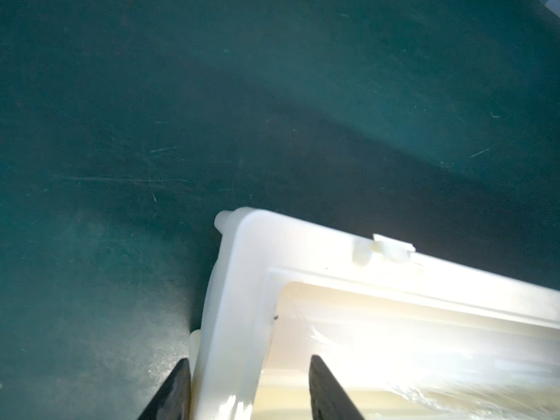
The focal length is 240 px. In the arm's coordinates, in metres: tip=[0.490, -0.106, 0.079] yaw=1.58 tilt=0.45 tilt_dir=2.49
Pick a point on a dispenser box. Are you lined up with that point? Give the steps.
Dispenser box: at (246, 272)
Going straight down, the gripper lands at: (251, 352)
Error right in the image ≈ -0.006 m
Error up in the image ≈ 0.036 m
Image right, in the arm's axes = (cos(yaw), sin(yaw)) = (cos(1.58), sin(1.58)) = (-0.009, 1.000)
Image up, in the arm's axes = (-sin(yaw), cos(yaw)) = (-1.000, -0.009)
Move = error right × image right + error up × image up = -0.006 × (-0.009, 1.000) + 0.036 × (-1.000, -0.009) = (-0.036, -0.006) m
New position = tip + move = (0.490, -0.106) + (-0.036, -0.006) = (0.454, -0.112) m
Length of the move = √((-0.036)² + (-0.006)²) = 0.036 m
Lined up (within 0.02 m)? 0.036 ≥ 0.02, so no
